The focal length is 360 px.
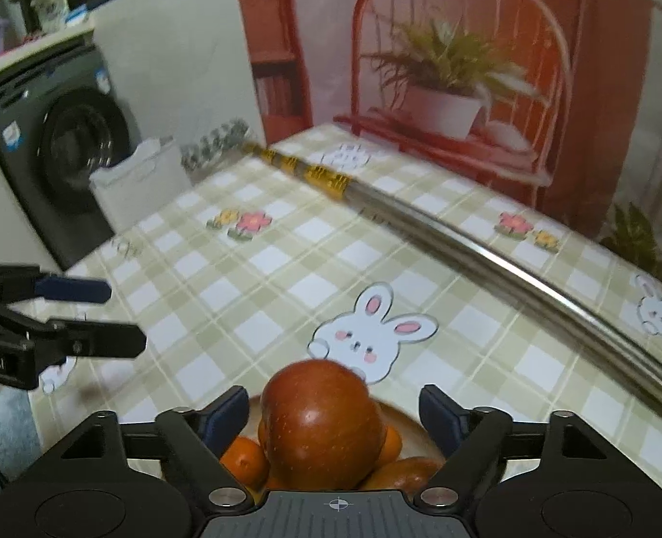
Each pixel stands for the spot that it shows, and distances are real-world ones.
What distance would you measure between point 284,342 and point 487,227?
0.824 ft

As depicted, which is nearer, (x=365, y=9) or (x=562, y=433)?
(x=562, y=433)

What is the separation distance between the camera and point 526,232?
1.200 ft

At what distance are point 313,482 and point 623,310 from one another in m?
0.336

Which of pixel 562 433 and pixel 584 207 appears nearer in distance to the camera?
pixel 562 433

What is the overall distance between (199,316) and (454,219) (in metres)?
0.286

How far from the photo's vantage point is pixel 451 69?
52.2 centimetres

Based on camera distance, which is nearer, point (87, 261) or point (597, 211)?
point (87, 261)

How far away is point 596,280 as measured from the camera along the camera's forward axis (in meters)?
0.302

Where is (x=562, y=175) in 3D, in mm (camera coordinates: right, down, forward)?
(382, -166, 500)

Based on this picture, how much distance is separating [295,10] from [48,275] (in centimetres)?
70.5

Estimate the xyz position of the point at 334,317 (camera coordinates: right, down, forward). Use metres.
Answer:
(0.003, 0.040, 0.301)

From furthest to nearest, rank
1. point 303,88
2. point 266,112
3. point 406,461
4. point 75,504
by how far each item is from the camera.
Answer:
point 266,112, point 303,88, point 406,461, point 75,504

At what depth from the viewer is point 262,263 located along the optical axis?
360 mm

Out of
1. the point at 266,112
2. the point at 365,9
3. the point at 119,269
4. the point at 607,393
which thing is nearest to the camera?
the point at 607,393

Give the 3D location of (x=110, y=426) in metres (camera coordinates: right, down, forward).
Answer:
(-0.054, 0.037, 0.070)

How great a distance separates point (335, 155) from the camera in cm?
52.5

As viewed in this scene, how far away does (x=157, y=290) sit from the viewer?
0.350 m

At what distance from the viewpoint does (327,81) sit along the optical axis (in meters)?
0.708

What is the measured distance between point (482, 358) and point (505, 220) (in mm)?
197

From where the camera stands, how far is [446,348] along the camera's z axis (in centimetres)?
26.7

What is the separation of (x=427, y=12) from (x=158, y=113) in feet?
3.935

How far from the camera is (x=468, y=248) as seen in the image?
0.314 m
